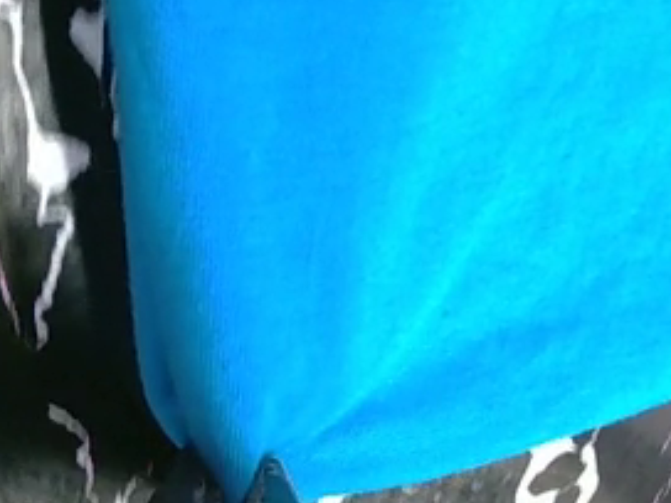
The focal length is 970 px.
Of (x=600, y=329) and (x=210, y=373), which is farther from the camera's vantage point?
(x=600, y=329)

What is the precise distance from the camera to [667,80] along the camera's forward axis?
156 millimetres

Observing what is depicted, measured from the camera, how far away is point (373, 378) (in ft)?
0.451

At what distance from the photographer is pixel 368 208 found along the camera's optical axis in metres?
0.129

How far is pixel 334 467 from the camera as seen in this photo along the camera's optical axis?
0.139m

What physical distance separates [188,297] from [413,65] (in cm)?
4.1

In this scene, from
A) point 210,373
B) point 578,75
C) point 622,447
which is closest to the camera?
point 210,373

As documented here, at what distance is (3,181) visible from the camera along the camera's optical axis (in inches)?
4.55

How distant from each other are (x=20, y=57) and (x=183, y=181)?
0.078 feet

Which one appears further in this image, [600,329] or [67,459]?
[600,329]

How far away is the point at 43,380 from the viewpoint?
128 millimetres

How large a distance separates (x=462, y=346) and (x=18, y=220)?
2.67 inches

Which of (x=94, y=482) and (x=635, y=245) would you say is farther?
(x=635, y=245)

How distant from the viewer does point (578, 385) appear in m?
0.164

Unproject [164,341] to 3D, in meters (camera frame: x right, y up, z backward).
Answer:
(-0.022, -0.012, -0.122)

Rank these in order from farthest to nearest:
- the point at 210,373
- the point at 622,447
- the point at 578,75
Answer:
the point at 622,447
the point at 578,75
the point at 210,373

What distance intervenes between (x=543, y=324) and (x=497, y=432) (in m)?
0.019

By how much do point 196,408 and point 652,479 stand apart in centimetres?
14.7

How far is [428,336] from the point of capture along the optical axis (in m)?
0.142

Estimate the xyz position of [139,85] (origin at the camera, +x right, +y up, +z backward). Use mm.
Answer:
(-23, 19, -112)

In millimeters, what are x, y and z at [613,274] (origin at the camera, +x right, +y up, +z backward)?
(45, -4, -161)

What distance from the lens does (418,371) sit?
14.3 centimetres
